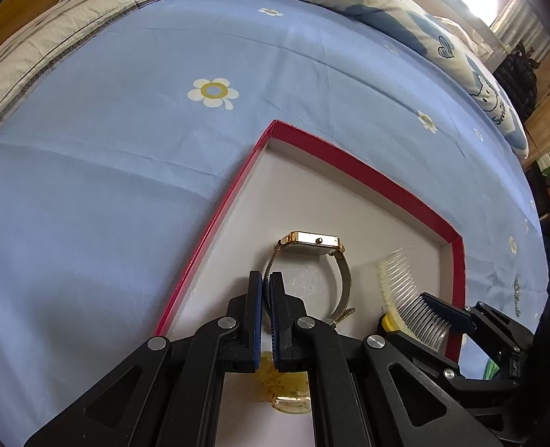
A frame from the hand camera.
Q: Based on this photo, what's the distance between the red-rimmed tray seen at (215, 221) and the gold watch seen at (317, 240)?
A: 58 millimetres
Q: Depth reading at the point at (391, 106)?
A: 254 millimetres
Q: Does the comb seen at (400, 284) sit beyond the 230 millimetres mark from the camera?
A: no
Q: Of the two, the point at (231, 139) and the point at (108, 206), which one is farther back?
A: the point at (231, 139)
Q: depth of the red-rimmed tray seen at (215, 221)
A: 109 millimetres
